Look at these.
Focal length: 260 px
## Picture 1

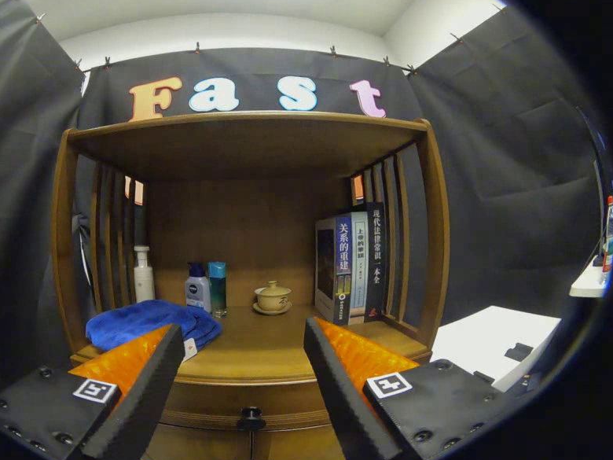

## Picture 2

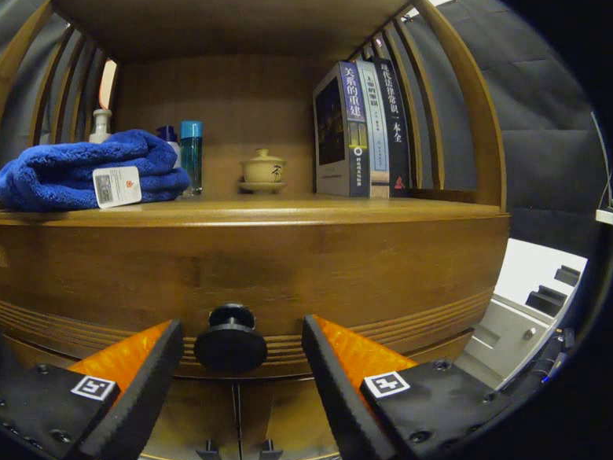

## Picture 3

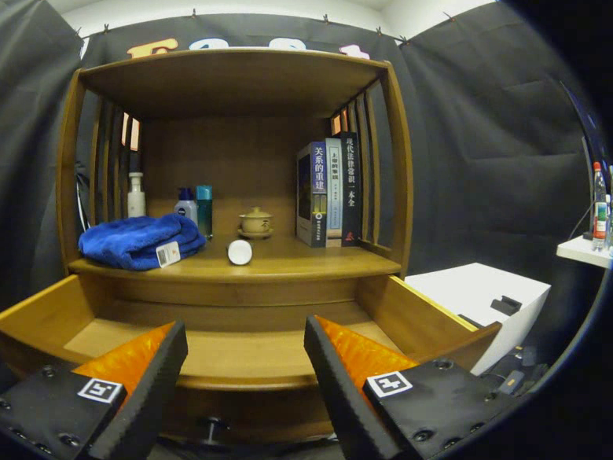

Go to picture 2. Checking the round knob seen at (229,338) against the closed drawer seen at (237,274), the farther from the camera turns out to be the closed drawer.
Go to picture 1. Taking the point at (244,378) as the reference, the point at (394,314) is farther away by 181 mm.
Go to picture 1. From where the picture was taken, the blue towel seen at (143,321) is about 325 mm away.
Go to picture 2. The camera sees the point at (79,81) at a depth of 233 mm.
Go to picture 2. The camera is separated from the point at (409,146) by 376 mm.
